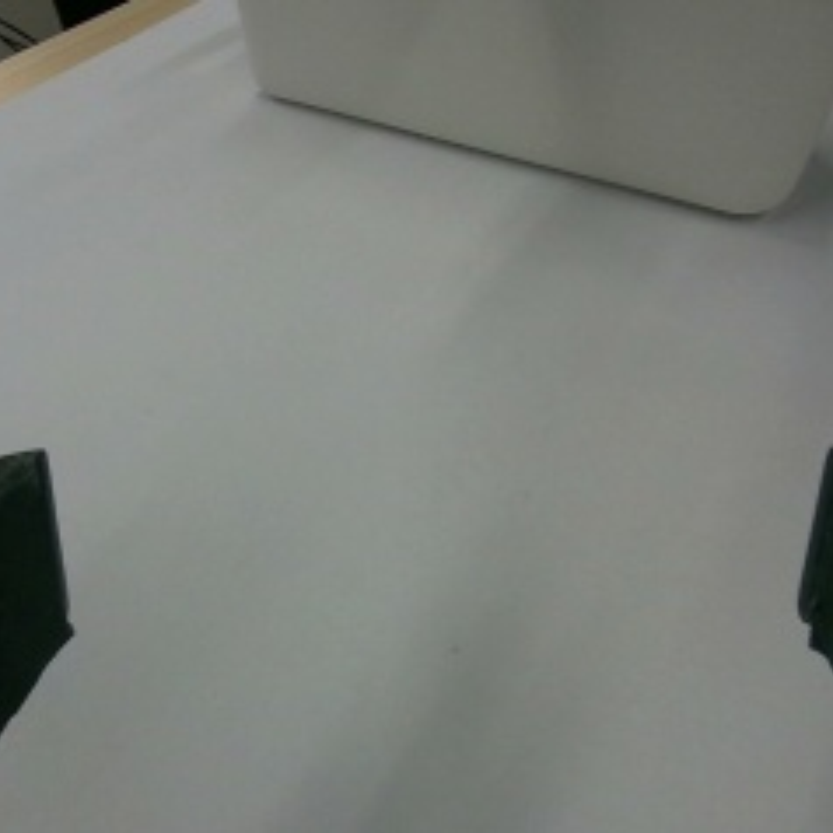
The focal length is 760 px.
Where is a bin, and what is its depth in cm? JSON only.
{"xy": [554, 89], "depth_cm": 30.8}
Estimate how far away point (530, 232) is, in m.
0.311
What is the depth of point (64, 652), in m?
0.191
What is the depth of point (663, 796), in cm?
16.5
